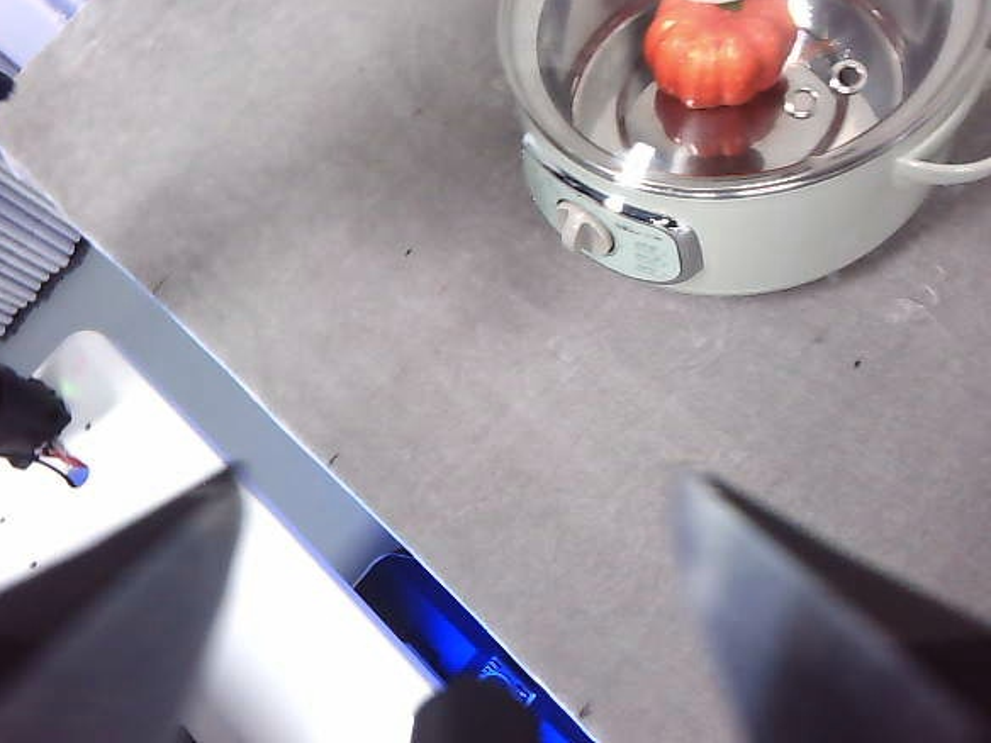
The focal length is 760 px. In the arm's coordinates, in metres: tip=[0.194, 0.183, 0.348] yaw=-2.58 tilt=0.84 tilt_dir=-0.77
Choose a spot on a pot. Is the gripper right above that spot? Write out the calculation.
Pot: pixel (718, 207)
Going straight down, the gripper lands at: (606, 627)
Offset right in the picture ~ 0.076 m
Offset up in the picture ~ 0.177 m
Picture right, in the arm's axes = (cos(yaw), sin(yaw)) = (cos(-2.58), sin(-2.58)) = (-0.846, -0.533)
Picture up, in the arm's axes = (-sin(yaw), cos(yaw)) = (0.533, -0.846)
Move = offset right * picture right + offset up * picture up = 0.076 * (-0.846, -0.533) + 0.177 * (0.533, -0.846) = (0.030, -0.190) m
New position = tip + move = (0.194, 0.183) + (0.030, -0.190) = (0.224, -0.007) m
Distance to move = sqrt(0.030**2 + (-0.190)**2) = 0.192 m
Lined up (within 0.02 m)? 0.192 >= 0.02, so no
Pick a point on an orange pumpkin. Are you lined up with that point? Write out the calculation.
Orange pumpkin: pixel (718, 48)
Going straight down, the gripper lands at: (606, 627)
Offset right in the picture ~ 0.091 m
Offset up in the picture ~ 0.293 m
Picture right, in the arm's axes = (cos(yaw), sin(yaw)) = (cos(-2.58), sin(-2.58)) = (-0.846, -0.533)
Picture up, in the arm's axes = (-sin(yaw), cos(yaw)) = (0.533, -0.846)
Move = offset right * picture right + offset up * picture up = 0.091 * (-0.846, -0.533) + 0.293 * (0.533, -0.846) = (0.079, -0.296) m
New position = tip + move = (0.194, 0.183) + (0.079, -0.296) = (0.273, -0.113) m
Distance to move = sqrt(0.079**2 + (-0.296)**2) = 0.306 m
Lined up (within 0.02 m)? 0.306 >= 0.02, so no
